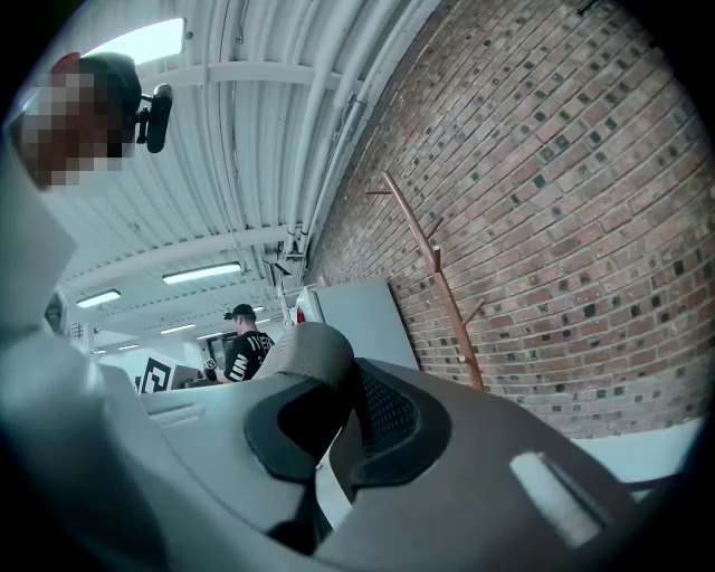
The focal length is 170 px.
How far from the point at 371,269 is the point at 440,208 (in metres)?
0.748

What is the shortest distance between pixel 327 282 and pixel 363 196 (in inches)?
56.97

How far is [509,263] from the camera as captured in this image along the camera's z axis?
514mm

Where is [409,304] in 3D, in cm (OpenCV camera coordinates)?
(33.6, 15.5, 106.3)

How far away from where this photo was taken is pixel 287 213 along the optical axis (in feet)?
7.200

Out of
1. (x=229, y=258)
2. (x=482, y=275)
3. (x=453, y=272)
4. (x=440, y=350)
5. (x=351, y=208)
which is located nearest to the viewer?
(x=482, y=275)

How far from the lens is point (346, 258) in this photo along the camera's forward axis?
5.643 feet

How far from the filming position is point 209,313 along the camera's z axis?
157.99 inches

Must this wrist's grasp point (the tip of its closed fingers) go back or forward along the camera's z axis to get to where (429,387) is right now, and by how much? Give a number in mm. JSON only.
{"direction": "back", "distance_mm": 35}

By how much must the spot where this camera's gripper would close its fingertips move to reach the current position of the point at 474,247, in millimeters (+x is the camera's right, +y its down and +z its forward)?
(507, -196, 526)

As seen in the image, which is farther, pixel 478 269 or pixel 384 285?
pixel 384 285

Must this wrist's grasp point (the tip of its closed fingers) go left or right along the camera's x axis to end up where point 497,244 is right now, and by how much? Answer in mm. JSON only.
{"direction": "right", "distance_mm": 556}

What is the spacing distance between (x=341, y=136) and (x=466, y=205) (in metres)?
1.025

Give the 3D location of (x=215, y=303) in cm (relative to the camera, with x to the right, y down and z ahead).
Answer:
(-391.0, 62.0, 377.2)

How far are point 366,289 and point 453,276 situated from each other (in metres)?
0.499

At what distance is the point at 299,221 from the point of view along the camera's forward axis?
6.726 feet

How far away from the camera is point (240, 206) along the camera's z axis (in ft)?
5.655

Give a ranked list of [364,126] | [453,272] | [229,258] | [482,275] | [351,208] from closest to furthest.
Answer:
[482,275], [453,272], [364,126], [351,208], [229,258]

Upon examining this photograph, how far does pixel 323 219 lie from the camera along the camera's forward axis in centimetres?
209.5

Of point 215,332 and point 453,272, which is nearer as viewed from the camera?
point 453,272

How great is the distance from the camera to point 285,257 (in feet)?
8.600

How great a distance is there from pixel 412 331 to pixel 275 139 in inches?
77.27

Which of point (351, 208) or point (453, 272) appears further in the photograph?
point (351, 208)

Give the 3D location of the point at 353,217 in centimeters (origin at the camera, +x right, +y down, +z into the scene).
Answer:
(-3.8, -56.5, 144.0)

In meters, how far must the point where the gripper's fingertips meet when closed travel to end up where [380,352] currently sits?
0.903

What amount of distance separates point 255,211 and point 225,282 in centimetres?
245.8

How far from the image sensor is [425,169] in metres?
0.734
